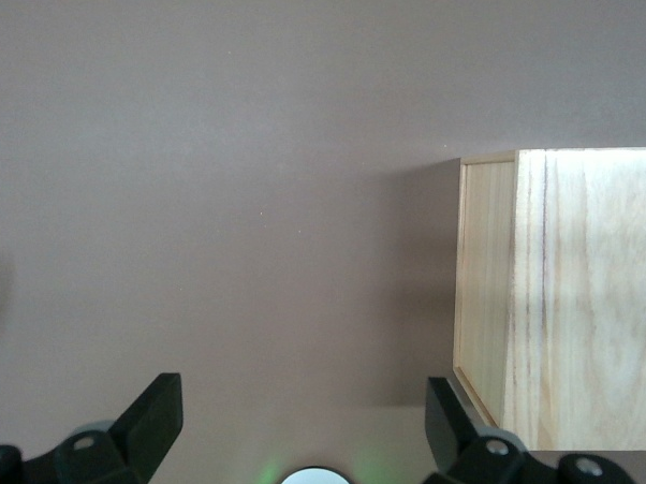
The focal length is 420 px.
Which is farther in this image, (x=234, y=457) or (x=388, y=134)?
(x=234, y=457)

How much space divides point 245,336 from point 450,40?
1.826 feet

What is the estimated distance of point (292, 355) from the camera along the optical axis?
68.7cm

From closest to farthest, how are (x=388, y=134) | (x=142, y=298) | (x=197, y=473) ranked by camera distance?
(x=388, y=134), (x=142, y=298), (x=197, y=473)

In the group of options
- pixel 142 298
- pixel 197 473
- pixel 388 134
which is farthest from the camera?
pixel 197 473

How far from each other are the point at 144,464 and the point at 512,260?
40.9 cm

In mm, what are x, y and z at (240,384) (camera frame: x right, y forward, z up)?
(-138, 698, -240)

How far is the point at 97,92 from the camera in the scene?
0.633 m

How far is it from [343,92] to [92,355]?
593 mm

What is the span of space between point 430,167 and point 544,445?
397mm

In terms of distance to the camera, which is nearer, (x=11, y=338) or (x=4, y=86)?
(x=4, y=86)

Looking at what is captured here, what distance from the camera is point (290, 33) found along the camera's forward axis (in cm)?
61.2

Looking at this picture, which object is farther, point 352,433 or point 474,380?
point 352,433

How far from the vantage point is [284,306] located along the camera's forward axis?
2.214 ft

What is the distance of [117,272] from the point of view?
675 millimetres

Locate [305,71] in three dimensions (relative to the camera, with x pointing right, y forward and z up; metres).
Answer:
(-0.026, 0.619, 0.254)

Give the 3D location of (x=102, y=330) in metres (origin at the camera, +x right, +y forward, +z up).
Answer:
(-0.366, 0.691, -0.146)

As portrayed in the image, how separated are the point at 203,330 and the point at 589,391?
54.7cm

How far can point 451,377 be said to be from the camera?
2.240 ft

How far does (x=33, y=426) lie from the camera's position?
72.1 centimetres

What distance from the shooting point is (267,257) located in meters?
0.664

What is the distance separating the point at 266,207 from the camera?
0.652 m

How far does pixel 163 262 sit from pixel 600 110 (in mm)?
714
